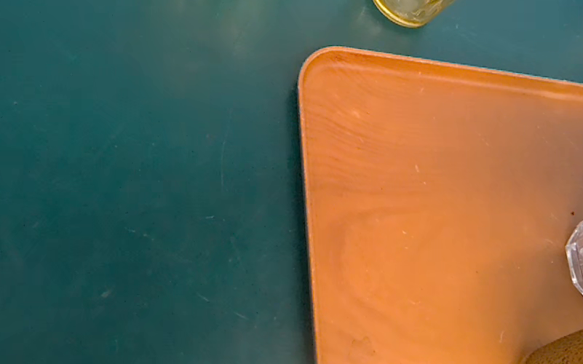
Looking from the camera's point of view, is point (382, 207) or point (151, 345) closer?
point (151, 345)

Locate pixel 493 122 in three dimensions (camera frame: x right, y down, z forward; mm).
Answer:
(160, -43, 363)

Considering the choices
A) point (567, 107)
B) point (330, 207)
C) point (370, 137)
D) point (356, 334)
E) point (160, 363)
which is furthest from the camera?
point (567, 107)

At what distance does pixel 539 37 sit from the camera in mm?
416

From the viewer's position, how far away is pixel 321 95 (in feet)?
1.075

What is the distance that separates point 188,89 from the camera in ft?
1.003

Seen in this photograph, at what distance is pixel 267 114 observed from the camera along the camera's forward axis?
314mm

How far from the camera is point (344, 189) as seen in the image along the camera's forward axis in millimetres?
310

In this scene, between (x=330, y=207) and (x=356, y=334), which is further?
(x=330, y=207)

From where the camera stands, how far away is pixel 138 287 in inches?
10.45

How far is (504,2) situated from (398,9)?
0.429 ft

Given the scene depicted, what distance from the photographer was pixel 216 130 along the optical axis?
0.302 meters

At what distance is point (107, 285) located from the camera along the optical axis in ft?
0.860

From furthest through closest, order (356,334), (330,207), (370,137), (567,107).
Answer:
(567,107)
(370,137)
(330,207)
(356,334)

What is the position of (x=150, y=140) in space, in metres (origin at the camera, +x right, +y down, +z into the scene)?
(-0.076, -0.023, 0.290)

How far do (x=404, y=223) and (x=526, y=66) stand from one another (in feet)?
0.651

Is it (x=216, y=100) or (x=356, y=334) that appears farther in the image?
(x=216, y=100)

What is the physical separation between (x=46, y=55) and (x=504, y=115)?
31.5 cm

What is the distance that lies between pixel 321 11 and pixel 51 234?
217mm

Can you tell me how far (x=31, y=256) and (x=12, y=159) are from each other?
0.158 feet

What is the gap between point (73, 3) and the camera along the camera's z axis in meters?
0.304

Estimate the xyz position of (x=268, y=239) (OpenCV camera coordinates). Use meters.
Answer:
(-0.010, 0.030, 0.289)

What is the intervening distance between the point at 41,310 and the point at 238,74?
0.157 metres
